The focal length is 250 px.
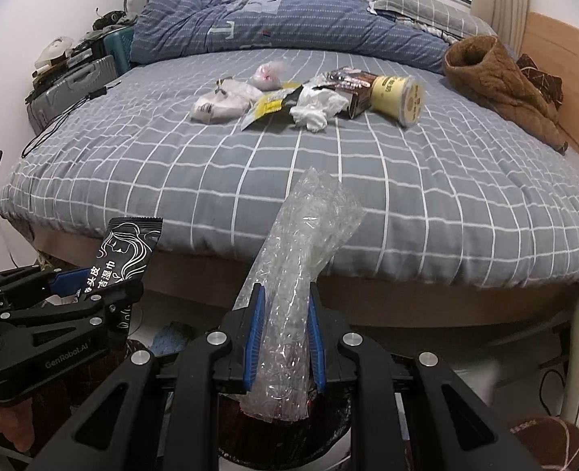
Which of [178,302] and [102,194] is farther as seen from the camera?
[178,302]

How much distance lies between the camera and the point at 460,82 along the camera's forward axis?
531 mm

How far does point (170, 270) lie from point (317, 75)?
0.553 metres

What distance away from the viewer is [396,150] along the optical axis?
278 mm

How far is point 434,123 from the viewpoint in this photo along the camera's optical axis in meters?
0.361

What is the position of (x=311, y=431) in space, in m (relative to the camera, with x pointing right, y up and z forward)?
(0.037, -0.330, 0.324)

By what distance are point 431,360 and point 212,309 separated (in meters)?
0.706

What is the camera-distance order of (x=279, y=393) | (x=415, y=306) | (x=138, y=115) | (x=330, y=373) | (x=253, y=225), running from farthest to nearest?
(x=138, y=115) → (x=415, y=306) → (x=253, y=225) → (x=279, y=393) → (x=330, y=373)

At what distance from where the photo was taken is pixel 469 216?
0.225 m

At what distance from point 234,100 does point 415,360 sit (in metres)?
0.396

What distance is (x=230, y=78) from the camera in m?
0.387

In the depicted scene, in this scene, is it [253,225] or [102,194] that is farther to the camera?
[102,194]

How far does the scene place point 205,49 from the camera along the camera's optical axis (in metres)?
0.837

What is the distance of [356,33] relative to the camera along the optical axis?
702mm

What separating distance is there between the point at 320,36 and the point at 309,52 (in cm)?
9.5

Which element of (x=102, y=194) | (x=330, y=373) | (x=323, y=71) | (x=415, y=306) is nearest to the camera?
(x=330, y=373)

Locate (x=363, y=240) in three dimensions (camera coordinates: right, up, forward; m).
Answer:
(0.070, -0.005, 0.230)

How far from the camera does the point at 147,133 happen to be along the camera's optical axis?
12.31 inches

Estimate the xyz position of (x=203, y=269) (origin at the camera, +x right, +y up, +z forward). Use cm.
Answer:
(-11.9, -4.8, 33.2)

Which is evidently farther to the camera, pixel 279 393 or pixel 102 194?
pixel 102 194

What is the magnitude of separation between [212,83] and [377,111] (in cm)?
37.9

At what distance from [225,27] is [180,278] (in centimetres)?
101.8

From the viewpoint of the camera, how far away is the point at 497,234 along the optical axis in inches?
8.41
